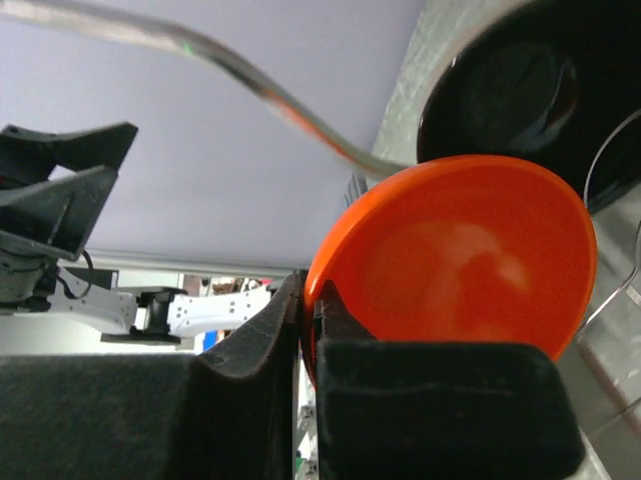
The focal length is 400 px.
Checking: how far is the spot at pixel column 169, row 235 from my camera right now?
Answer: ~84.9 cm.
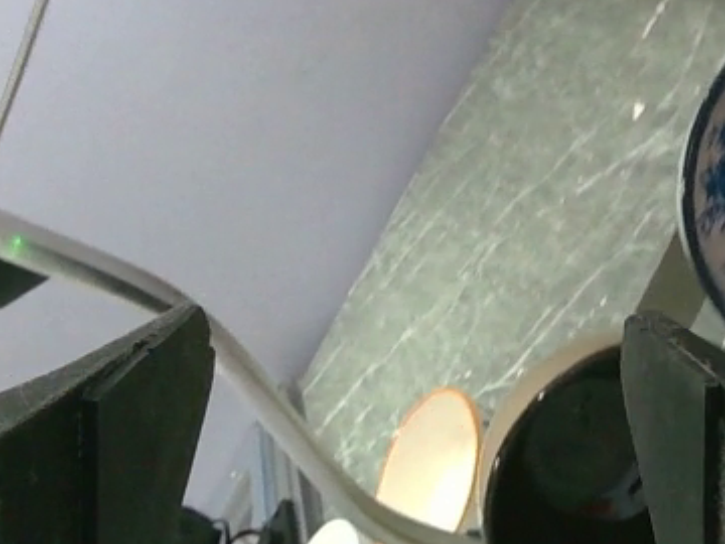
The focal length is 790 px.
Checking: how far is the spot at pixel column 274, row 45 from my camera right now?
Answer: ~79.7 cm.
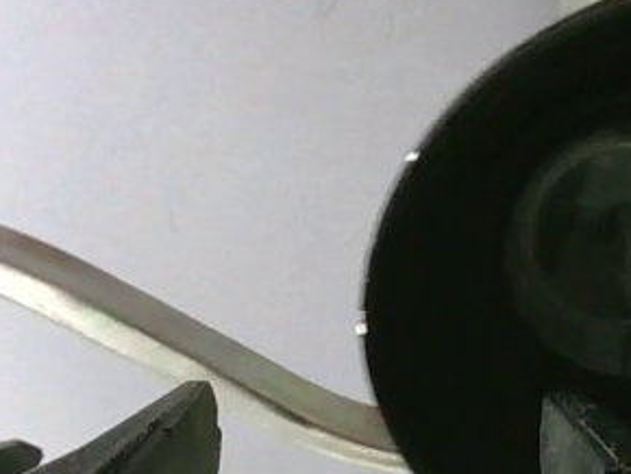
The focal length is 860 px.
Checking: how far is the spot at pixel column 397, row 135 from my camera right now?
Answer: ~62.0 cm.
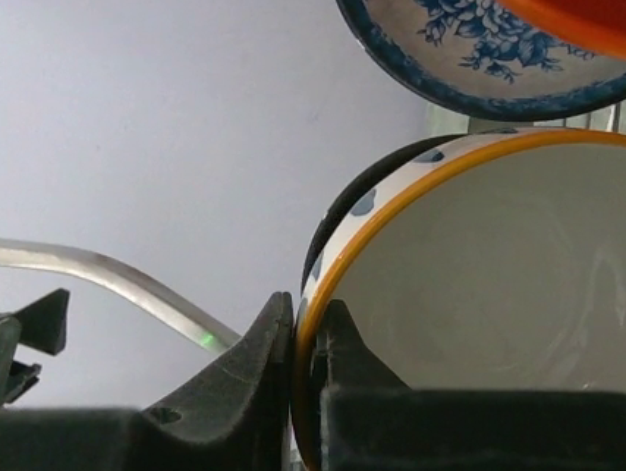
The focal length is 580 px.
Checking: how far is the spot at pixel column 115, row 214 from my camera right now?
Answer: ~85.8 cm.
